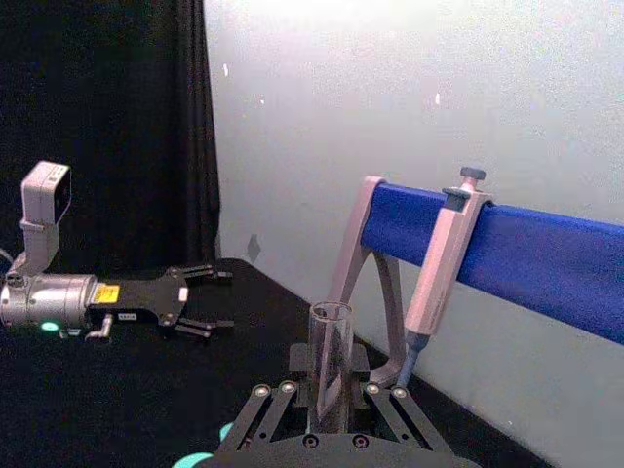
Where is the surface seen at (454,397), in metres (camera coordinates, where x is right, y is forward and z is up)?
(0.181, 0.476, -0.204)

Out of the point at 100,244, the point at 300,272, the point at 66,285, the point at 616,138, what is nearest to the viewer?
the point at 616,138

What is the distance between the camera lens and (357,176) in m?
0.584

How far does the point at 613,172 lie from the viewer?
1.045ft

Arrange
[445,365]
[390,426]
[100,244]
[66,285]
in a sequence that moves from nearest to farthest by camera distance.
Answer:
1. [390,426]
2. [66,285]
3. [445,365]
4. [100,244]

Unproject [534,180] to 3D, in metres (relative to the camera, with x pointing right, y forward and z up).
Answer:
(0.219, 0.372, 0.052)

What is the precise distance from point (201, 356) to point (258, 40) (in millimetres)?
608

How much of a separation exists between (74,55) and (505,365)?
999 millimetres

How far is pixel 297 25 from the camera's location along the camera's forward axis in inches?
25.74

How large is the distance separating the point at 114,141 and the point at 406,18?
0.738 metres

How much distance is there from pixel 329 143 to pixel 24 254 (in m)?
0.436

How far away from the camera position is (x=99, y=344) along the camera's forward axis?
55.9 cm

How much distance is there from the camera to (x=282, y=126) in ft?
2.423

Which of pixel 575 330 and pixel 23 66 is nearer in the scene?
pixel 575 330

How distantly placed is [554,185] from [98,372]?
22.39 inches

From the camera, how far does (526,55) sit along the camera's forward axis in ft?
1.188

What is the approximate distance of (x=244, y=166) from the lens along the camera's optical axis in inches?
35.11

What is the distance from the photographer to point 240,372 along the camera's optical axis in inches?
20.03

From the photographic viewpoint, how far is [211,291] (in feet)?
2.520

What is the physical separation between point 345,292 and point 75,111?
798 millimetres

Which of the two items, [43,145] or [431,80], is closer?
[431,80]

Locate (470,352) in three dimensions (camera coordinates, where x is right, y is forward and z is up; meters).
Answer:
(0.191, 0.453, -0.140)
